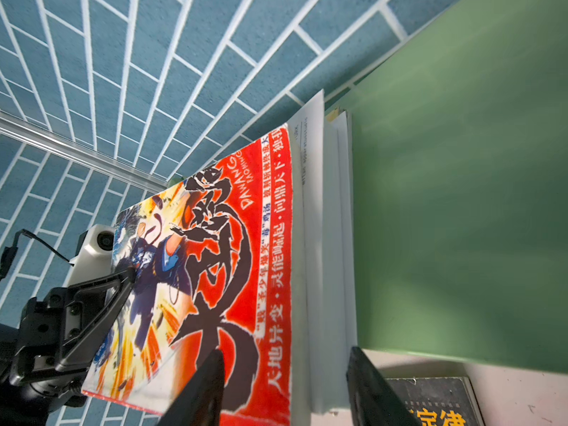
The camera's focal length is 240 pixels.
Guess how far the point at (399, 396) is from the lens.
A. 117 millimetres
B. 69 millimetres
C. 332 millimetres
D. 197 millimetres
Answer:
C
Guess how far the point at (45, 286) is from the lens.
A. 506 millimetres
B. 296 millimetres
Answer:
A
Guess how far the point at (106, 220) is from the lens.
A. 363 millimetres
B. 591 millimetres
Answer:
B
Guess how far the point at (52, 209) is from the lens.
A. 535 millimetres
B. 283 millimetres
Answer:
A
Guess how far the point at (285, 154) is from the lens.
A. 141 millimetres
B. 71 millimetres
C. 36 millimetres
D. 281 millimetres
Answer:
A
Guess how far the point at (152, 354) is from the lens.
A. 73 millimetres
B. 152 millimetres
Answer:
B
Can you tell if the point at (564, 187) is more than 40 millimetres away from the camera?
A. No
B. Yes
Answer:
B
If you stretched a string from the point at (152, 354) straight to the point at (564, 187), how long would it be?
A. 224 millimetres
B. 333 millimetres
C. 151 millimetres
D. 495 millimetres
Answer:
A
